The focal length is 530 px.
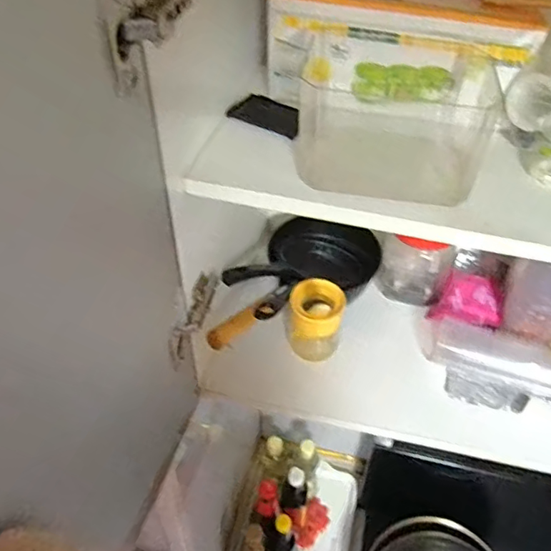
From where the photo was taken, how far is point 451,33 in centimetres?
48.6

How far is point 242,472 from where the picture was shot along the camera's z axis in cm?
127.7

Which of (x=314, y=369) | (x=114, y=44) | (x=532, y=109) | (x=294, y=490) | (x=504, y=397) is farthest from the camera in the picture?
(x=294, y=490)

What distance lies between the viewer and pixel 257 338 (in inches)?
31.63

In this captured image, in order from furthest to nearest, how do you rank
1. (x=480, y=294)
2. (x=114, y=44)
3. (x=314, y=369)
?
(x=314, y=369) → (x=480, y=294) → (x=114, y=44)

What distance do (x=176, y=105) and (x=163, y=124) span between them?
28mm

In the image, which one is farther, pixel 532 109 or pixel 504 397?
pixel 504 397

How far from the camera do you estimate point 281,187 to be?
20.29 inches

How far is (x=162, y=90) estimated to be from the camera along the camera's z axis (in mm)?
480

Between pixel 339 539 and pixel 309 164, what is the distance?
1071mm

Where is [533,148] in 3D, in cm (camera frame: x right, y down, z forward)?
(27.0, -13.4, 52.0)

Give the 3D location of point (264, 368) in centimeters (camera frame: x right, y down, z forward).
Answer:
(-1.3, 13.7, 81.6)

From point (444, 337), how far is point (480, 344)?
0.051m

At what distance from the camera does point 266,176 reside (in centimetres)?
52.0

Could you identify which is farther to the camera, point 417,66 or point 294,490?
point 294,490

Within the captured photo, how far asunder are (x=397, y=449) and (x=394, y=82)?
0.889m

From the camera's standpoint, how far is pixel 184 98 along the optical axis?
0.508 meters

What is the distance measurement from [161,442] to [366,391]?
14.61 inches

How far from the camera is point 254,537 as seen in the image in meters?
1.070

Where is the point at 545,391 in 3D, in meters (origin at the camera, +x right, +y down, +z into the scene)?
(0.342, 0.147, 0.643)

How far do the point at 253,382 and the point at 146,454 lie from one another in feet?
0.906

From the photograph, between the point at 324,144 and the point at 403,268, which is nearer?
the point at 324,144

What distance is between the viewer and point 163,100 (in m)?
0.484
